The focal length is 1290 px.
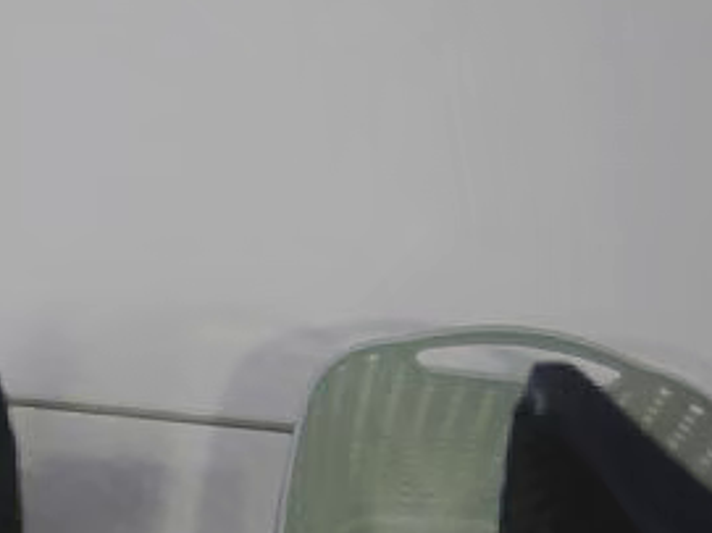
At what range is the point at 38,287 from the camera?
529mm

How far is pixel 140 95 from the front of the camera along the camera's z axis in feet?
1.960

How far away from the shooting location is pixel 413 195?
0.587m

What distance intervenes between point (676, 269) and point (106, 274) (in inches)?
9.81

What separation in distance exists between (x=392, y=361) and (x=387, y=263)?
13.2 cm

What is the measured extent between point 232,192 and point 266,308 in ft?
0.203

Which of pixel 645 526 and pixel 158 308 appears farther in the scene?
pixel 158 308

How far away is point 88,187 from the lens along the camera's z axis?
56.2 cm

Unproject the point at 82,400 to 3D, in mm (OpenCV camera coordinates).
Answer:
(-106, 52, 502)

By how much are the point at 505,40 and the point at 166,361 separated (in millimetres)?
255

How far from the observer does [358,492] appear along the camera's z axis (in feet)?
1.571

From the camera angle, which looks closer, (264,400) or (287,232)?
(264,400)

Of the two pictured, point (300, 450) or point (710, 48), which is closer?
point (300, 450)

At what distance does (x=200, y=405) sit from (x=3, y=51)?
0.212m

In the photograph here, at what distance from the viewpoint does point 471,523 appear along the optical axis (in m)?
0.493

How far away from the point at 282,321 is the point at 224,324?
0.024 meters

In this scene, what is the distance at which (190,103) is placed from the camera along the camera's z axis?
598 mm

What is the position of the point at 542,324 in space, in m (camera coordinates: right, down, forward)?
(0.078, 0.024, 0.555)

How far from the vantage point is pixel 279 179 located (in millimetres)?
580

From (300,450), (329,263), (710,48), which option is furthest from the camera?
(710,48)

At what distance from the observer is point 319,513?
465 millimetres

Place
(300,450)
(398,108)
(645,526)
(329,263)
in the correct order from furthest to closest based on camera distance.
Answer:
(398,108), (329,263), (300,450), (645,526)

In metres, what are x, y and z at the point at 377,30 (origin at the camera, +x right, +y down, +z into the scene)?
(0.011, -0.119, 0.646)
